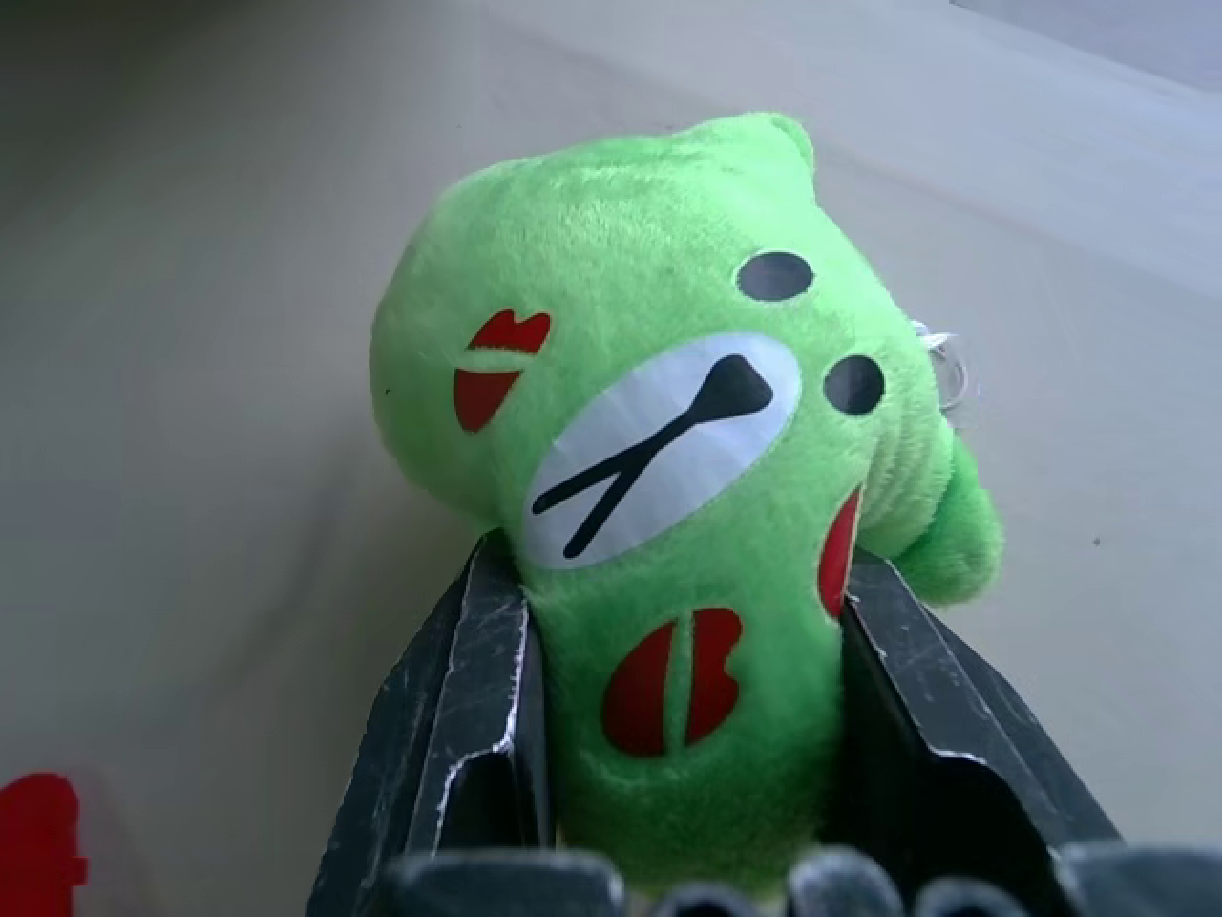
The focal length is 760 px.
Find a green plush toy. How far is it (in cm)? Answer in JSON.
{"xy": [671, 461], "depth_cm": 7.0}
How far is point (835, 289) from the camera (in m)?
0.08
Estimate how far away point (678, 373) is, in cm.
7.3
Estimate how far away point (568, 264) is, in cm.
8.2
